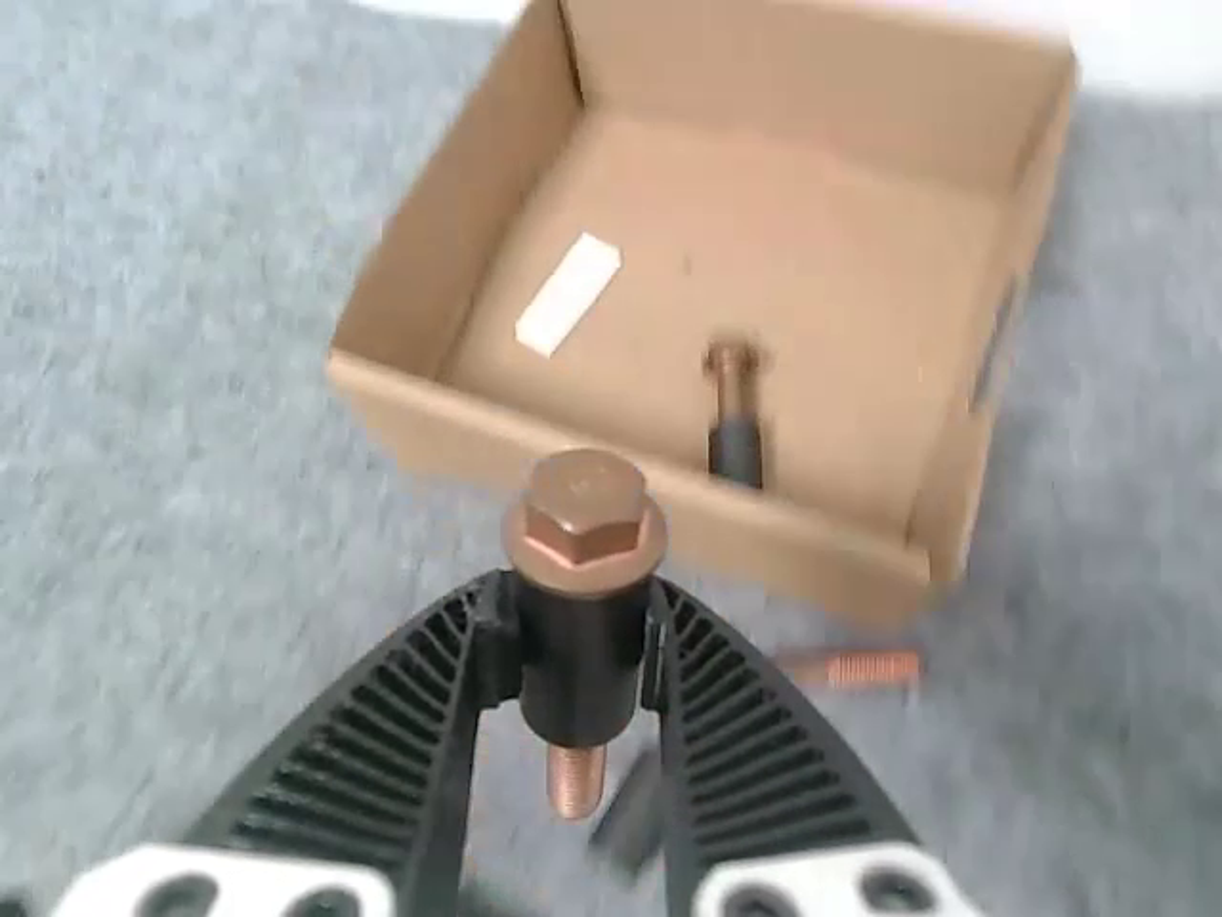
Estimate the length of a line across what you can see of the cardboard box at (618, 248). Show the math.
Physical size ≈ 20.3 cm
Endpoints: (408, 198), (1000, 341)
Size in pixels = √((1000 - 408)² + (341 - 198)²) = 609 px
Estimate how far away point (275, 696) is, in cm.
28.8
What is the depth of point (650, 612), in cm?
11.8
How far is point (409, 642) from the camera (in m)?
0.107
